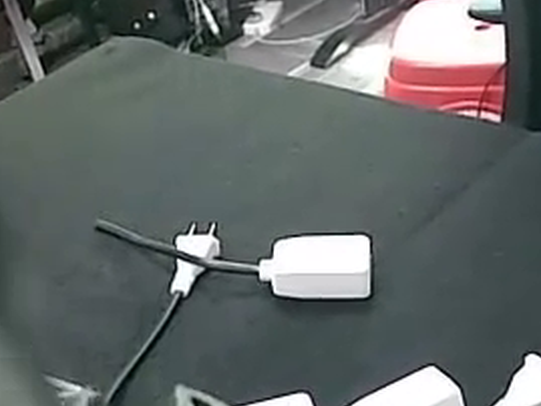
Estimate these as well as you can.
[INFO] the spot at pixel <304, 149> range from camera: 0.551 m.
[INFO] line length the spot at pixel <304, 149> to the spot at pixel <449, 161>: 0.085 m.
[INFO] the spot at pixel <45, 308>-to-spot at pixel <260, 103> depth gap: 0.140 m.
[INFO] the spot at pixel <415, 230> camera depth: 0.473 m.
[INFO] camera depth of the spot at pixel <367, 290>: 0.434 m.
